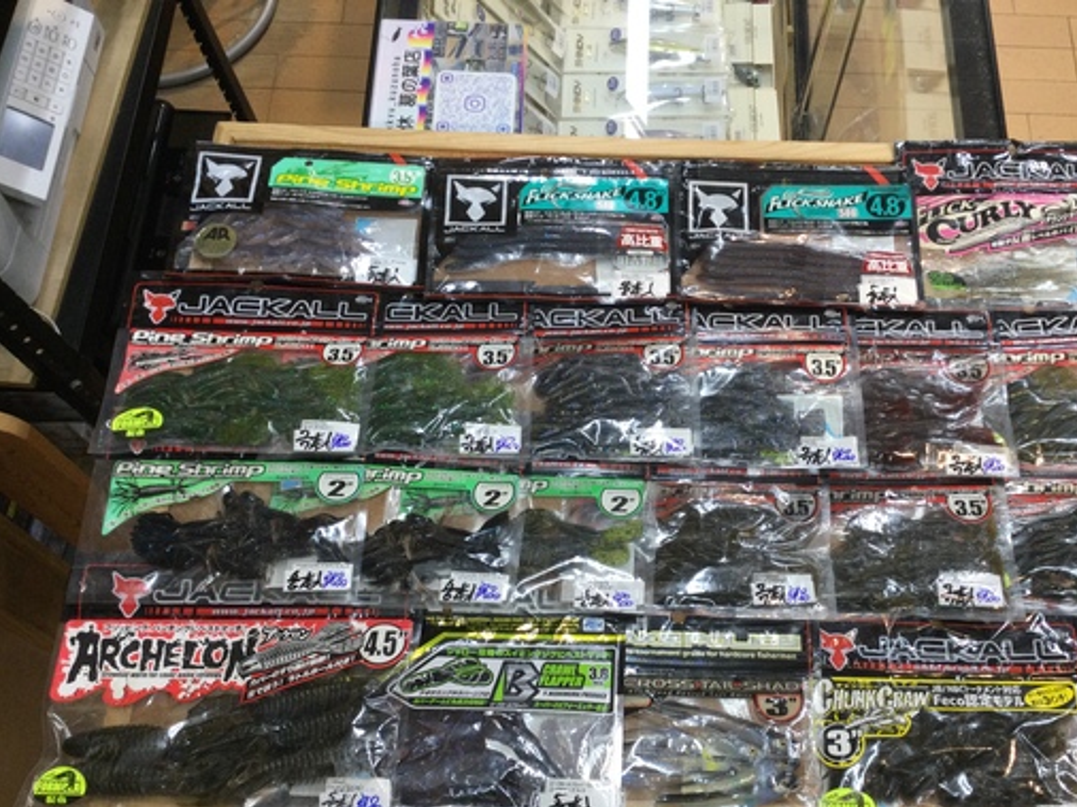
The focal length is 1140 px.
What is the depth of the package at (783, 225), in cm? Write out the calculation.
Edges: (678, 232), (913, 236)
True span ≈ 15.9 cm
Span in the image = sqrt((913 - 678)^2 + (236 - 232)^2) = 235 px
Depth = focal length * true span / span in the image = 1140 * 15.9 / 235 = 77.1 cm
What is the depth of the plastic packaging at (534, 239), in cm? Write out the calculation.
Edges: (430, 223), (671, 233)
True span ≈ 16.3 cm
Span in the image = sqrt((671 - 430)^2 + (233 - 223)^2) = 241 px
Depth = focal length * true span / span in the image = 1140 * 16.3 / 241 = 77.1 cm
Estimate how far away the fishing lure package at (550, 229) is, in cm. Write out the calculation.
Edges: (430, 224), (671, 232)
True span ≈ 16.4 cm
Span in the image = sqrt((671 - 430)^2 + (232 - 224)^2) = 241 px
Depth = focal length * true span / span in the image = 1140 * 16.4 / 241 = 77.6 cm
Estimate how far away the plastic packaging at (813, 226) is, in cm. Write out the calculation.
Edges: (678, 232), (913, 236)
True span ≈ 16.0 cm
Span in the image = sqrt((913 - 678)^2 + (236 - 232)^2) = 235 px
Depth = focal length * true span / span in the image = 1140 * 16.0 / 235 = 77.6 cm
